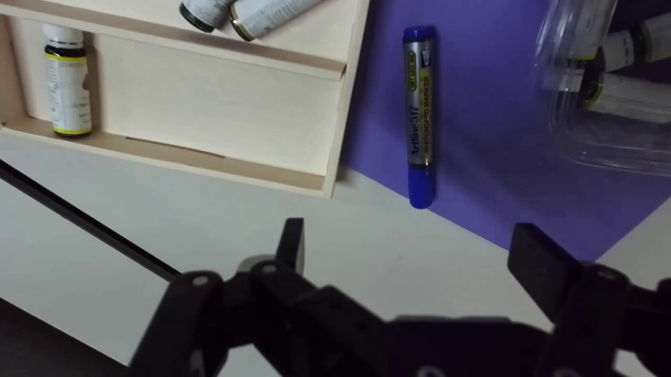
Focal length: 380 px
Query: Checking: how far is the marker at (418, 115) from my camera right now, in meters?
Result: I'd estimate 0.255m.
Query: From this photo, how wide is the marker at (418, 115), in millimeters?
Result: About 17mm.
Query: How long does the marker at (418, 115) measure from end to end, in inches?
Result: It's 5.0in long.
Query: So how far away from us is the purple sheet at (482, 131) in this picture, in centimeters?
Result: About 27.3cm from the camera.
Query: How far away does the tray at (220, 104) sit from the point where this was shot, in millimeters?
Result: Somewhere near 282mm.
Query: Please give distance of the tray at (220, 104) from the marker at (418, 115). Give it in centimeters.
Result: Roughly 14.3cm.
